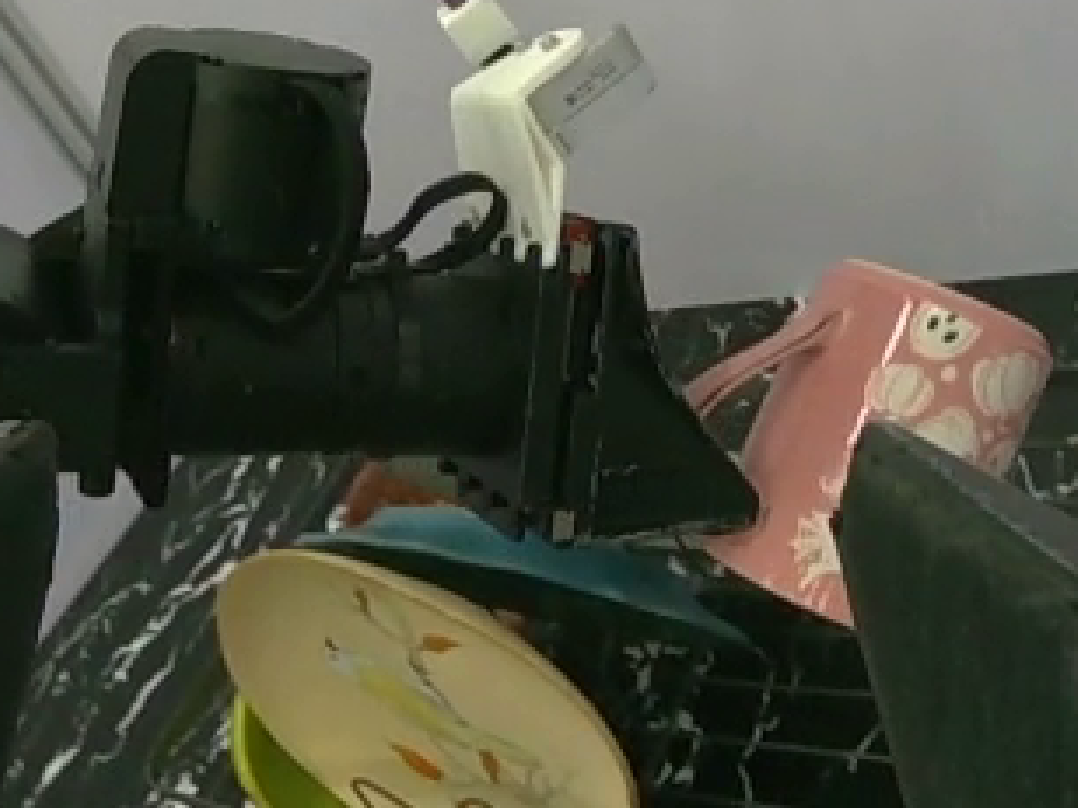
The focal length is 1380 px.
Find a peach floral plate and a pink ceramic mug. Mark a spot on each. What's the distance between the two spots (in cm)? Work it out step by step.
Peach floral plate: at (411, 701), depth ≈ 57.8 cm
Pink ceramic mug: at (883, 344), depth ≈ 45.7 cm
Offset in the image plane ≈ 22.5 cm
Depth offset = 57.8 − 45.7 = 12.1 cm
Total distance = √(offset in the image plane² + depth offset²) = √(22.5² + 12.1²) = 25.5 cm
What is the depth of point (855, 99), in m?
0.757
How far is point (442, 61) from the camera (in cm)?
86.7
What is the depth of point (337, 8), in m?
0.878
